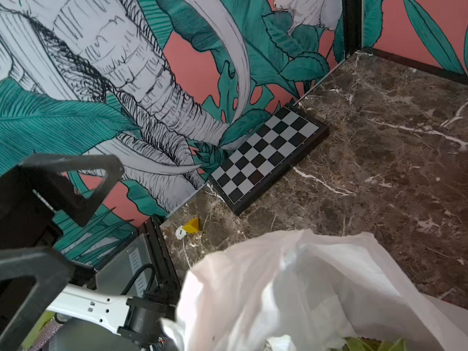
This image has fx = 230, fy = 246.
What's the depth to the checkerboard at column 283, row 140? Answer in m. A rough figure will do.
Roughly 0.56 m.

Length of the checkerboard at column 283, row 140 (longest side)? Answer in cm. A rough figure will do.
Roughly 27 cm.

